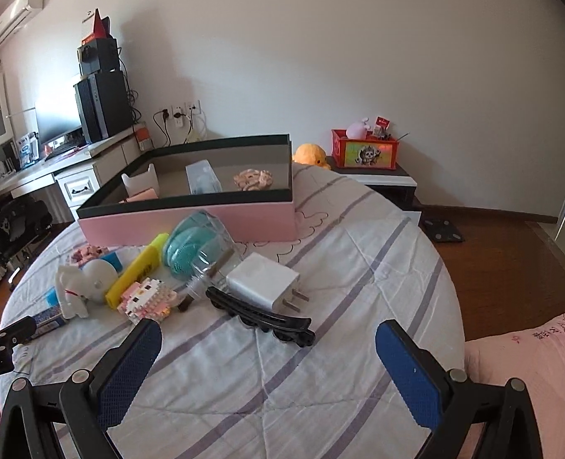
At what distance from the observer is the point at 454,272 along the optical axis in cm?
117.0

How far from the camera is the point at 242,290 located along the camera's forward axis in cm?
19.3

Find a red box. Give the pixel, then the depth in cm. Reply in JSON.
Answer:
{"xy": [365, 152], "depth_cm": 123.3}

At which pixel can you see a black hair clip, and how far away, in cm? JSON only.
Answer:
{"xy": [261, 316], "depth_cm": 17.5}

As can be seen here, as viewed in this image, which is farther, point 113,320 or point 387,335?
point 113,320

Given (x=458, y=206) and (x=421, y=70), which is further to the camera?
(x=458, y=206)

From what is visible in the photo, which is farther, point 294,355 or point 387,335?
point 294,355

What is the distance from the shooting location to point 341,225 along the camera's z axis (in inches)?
11.38

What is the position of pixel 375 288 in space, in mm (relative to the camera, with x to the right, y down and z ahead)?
(81, 50, 207)

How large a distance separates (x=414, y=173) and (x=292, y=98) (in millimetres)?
903

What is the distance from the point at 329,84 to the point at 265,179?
4.033ft

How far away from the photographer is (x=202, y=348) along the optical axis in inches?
6.58

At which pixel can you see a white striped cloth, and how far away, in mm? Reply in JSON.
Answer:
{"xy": [313, 380], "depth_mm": 144}

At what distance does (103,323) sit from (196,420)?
131 mm

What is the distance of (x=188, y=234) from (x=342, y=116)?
1.35 m

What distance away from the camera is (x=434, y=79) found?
3.773 ft

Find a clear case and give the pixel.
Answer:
(197,247)

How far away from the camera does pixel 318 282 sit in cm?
21.8

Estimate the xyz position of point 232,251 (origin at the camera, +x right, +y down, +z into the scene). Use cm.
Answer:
(-4.3, 1.9, 21.8)

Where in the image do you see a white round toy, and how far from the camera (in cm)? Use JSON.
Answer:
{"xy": [82, 285], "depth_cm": 17.5}

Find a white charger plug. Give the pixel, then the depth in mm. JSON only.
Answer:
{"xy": [265, 283], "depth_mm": 195}

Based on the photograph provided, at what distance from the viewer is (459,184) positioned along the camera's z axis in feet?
4.99

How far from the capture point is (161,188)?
406mm
